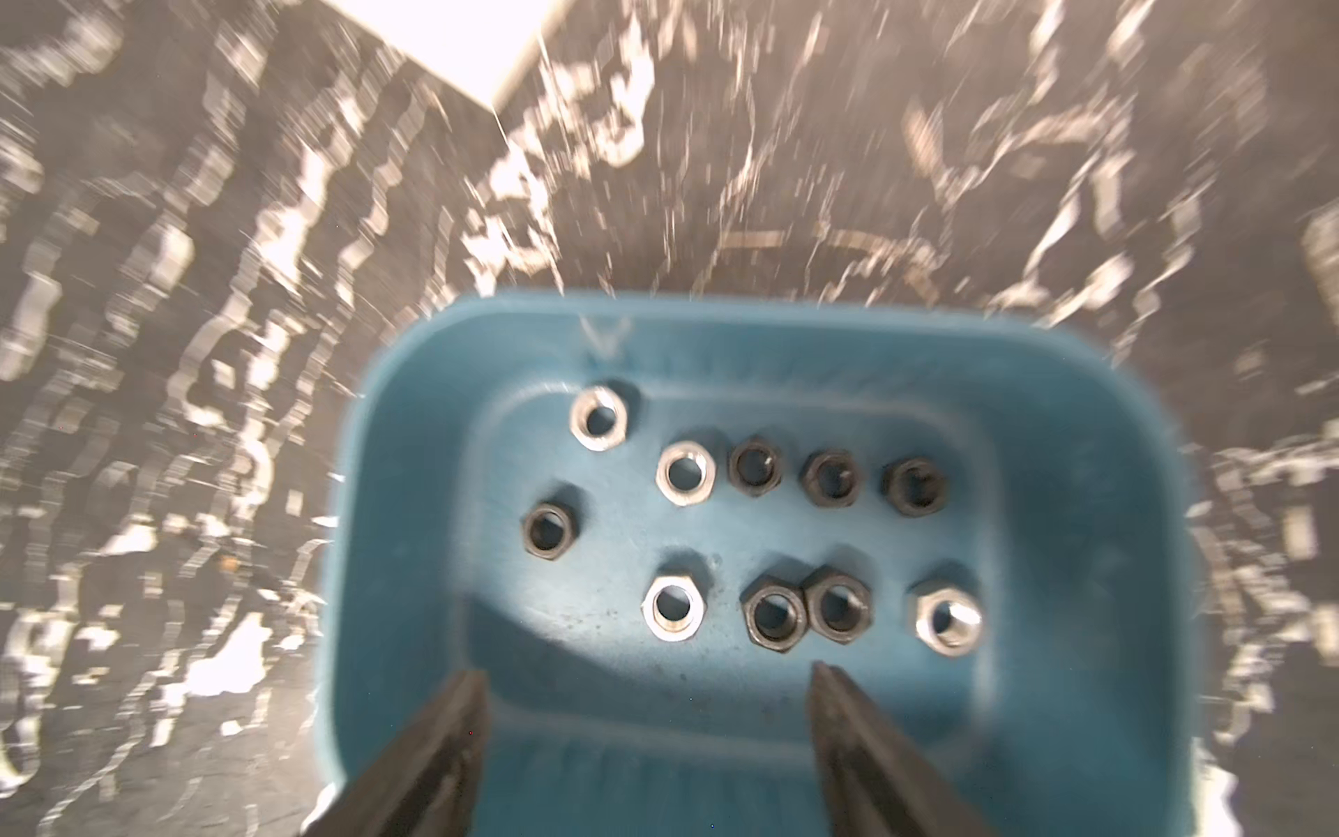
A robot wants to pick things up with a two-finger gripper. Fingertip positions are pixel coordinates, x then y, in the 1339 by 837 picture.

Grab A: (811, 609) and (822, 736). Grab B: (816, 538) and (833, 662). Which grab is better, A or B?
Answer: B

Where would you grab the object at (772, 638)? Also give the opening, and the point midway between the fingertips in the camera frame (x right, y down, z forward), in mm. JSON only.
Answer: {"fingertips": [[795, 540], [816, 668]], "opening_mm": 48, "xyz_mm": [64, 68, 191]}

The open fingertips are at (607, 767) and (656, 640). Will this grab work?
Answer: No

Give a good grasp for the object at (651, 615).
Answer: [[649, 663], [699, 539]]

